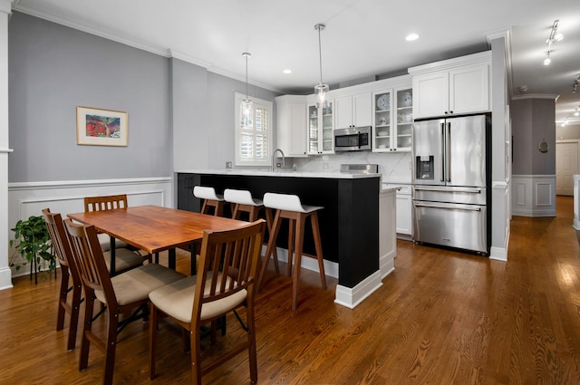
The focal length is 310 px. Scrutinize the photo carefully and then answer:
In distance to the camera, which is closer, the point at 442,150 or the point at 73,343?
the point at 73,343

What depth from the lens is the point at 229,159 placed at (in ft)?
17.2

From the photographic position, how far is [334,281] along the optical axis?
303 cm

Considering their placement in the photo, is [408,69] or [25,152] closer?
[25,152]

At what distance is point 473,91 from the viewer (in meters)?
3.90

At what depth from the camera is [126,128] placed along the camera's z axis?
12.7 feet

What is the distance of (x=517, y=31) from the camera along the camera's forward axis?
3.62 m

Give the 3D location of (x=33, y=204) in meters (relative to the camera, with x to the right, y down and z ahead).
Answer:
(-2.65, 0.12, 3.20)

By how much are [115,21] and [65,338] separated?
10.3ft

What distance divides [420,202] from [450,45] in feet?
6.82

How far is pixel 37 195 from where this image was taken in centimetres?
323

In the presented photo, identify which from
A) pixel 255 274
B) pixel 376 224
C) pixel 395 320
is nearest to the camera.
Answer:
pixel 255 274

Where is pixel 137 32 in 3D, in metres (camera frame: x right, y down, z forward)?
(-1.79, -1.88, 3.65)

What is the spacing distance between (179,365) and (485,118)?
13.4ft

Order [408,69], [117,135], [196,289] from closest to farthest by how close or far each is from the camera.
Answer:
[196,289], [117,135], [408,69]

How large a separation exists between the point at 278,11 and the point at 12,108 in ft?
9.18

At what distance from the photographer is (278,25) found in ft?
11.4

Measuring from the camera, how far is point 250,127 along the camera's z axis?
561 cm

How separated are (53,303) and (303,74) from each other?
4530mm

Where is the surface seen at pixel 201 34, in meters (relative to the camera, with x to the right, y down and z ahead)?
(-1.06, -1.89, 3.71)

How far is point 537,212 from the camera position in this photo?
6.90 metres

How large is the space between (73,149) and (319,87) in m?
2.80

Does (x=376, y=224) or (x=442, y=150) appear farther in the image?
(x=442, y=150)
